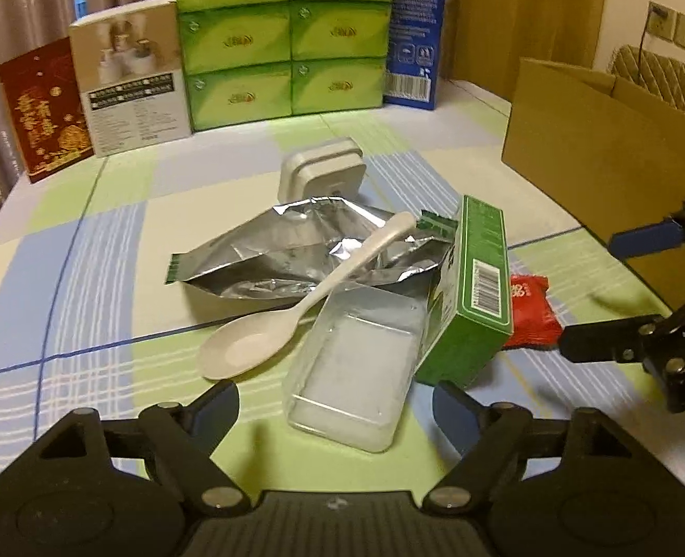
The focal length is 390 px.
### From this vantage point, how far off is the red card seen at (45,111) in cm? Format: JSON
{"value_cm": 32.7}

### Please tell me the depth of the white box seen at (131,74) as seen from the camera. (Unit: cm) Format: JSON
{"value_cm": 35.5}

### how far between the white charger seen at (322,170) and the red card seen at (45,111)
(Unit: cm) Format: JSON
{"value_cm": 36.2}

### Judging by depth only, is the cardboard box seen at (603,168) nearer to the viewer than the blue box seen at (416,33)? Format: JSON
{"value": true}

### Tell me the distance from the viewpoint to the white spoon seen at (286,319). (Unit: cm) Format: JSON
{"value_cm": 22.2}

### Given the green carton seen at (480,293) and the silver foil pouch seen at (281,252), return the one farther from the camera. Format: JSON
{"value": "silver foil pouch"}

